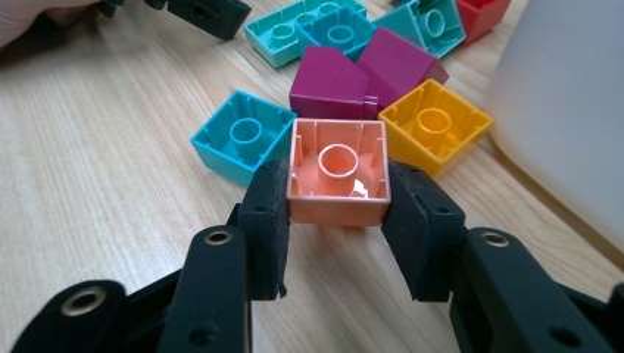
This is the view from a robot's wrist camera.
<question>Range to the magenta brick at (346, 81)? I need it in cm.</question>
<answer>12.8cm</answer>
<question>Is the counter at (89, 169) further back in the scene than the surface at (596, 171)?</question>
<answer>yes</answer>
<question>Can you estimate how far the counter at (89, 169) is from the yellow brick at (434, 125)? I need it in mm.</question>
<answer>157mm</answer>
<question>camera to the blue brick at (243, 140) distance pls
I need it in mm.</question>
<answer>135mm</answer>
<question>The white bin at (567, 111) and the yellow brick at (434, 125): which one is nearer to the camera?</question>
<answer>the white bin</answer>
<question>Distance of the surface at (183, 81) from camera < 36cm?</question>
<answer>yes</answer>
